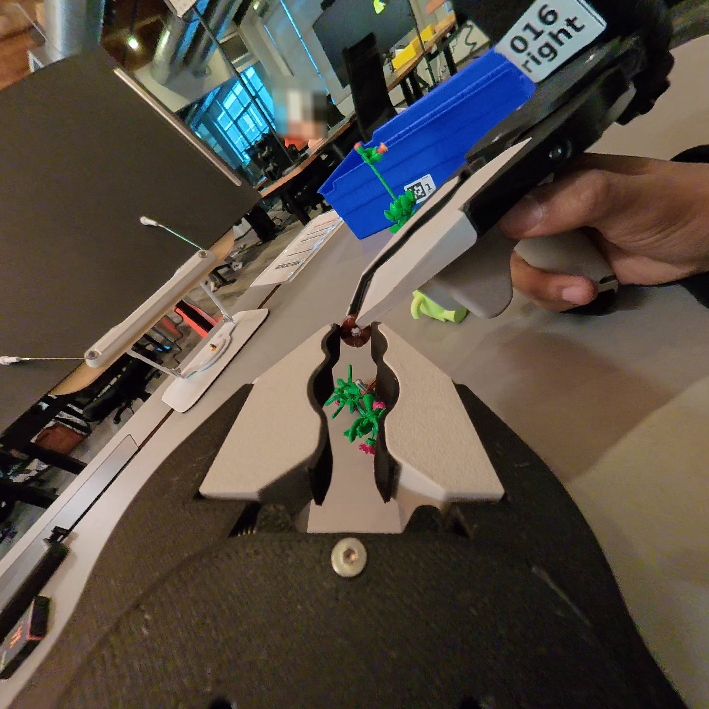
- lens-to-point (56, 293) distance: 37.5 cm
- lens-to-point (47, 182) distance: 38.1 cm
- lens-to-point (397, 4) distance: 426.0 cm
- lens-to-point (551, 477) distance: 6.7 cm
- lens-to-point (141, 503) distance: 6.2 cm
